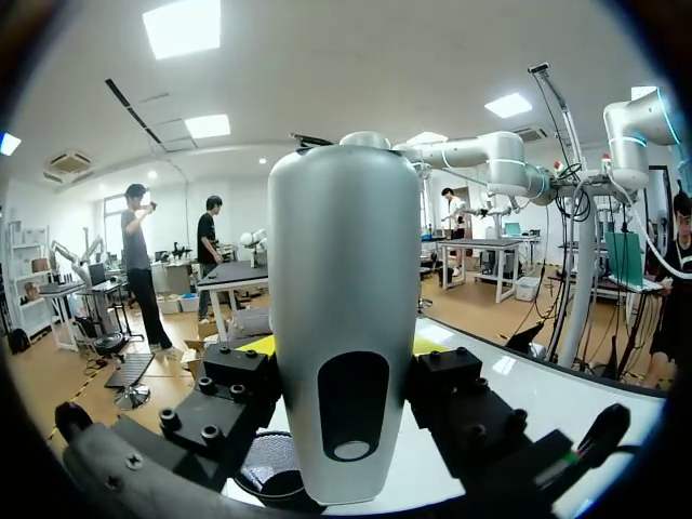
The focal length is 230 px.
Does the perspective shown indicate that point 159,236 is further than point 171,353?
Yes

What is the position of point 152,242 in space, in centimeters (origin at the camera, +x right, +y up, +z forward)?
(-433.4, 24.1, 377.9)

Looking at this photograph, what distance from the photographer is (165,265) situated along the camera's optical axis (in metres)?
3.03

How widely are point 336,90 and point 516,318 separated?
320.2cm

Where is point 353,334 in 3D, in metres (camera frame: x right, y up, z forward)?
(0.002, -0.026, 0.070)

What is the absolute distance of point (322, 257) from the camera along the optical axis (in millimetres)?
69

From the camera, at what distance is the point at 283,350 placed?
0.08m

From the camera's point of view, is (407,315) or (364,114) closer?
(407,315)

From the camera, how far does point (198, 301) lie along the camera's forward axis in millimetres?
2890

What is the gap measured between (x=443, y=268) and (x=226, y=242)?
4295 millimetres

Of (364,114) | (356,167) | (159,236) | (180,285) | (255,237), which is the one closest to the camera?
(356,167)

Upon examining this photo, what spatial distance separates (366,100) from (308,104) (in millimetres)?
707

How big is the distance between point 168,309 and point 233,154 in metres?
2.83

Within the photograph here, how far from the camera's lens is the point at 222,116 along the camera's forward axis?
7.128ft

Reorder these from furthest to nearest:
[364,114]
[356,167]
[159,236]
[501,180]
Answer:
[159,236] > [364,114] > [501,180] > [356,167]

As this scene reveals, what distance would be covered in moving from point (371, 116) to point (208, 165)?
10.239 feet

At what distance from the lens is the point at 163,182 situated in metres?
3.62

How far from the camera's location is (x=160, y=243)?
3864 millimetres

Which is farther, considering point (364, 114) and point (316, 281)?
point (364, 114)

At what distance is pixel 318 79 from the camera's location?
1840 millimetres

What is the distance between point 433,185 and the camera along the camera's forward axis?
5459 mm

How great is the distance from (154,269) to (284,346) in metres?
4.87

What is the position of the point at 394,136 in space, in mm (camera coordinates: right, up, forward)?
(846, 2054, 3594)
